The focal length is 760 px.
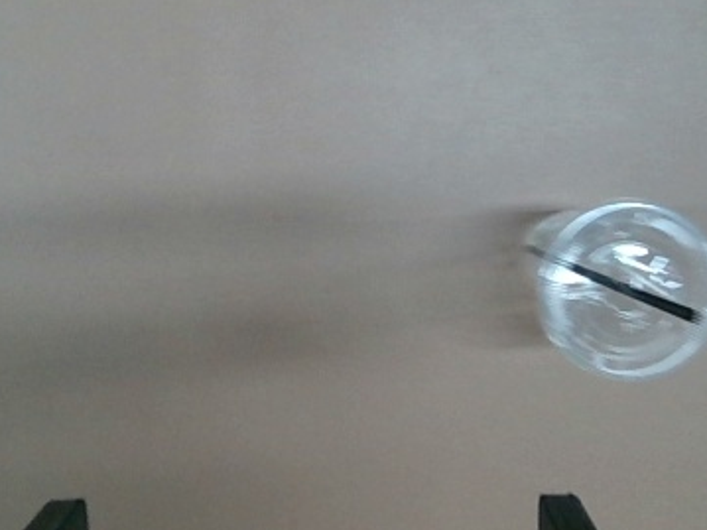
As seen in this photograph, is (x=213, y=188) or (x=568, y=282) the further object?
(x=213, y=188)

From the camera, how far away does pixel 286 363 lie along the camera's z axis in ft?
1.864

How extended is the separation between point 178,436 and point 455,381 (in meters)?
0.212

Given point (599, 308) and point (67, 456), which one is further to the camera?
point (67, 456)

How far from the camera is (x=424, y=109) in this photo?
533 millimetres

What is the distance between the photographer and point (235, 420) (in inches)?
22.72

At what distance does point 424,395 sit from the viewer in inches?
22.37

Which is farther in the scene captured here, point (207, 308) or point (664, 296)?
point (207, 308)

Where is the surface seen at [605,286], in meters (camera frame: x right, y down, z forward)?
(0.139, 0.012, 0.417)

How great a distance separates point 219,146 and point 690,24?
1.115 feet

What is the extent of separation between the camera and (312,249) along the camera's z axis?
553mm

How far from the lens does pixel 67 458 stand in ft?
1.928

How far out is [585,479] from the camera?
0.574m

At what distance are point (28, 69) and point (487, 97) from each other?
0.327 m

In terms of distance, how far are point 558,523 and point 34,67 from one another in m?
0.515

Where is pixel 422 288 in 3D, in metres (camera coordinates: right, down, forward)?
(0.050, 0.017, 0.555)

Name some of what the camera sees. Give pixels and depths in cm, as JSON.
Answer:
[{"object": "black straw", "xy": [629, 288], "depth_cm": 40.4}]

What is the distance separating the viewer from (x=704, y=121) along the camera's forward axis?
1.726ft
